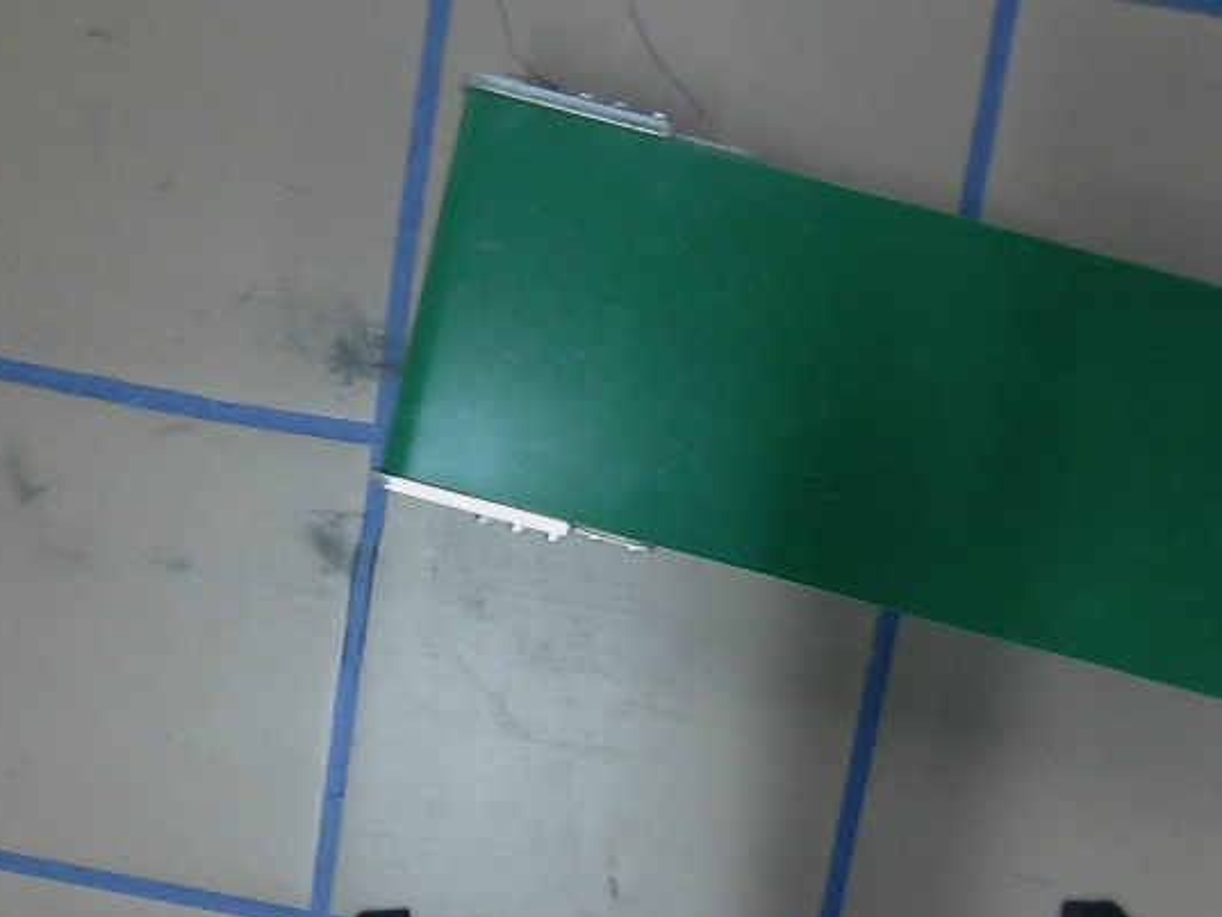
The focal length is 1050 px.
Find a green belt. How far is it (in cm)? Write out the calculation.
Position in the image: (688, 347)
Endpoints: (868, 598), (968, 222)
Size in pixels = sqrt((968 - 868)^2 + (598 - 222)^2) = 389 px
True size: about 14.6 cm
Distance = focal length * true size / size in pixels = 1050 * 14.6 / 389 = 39.4 cm
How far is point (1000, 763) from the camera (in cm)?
48.7
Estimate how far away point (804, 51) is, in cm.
45.5
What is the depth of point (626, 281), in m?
0.400
